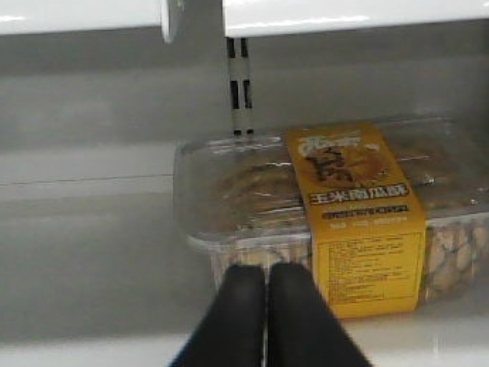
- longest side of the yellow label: 14.9 centimeters
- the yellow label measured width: 7.3 centimeters
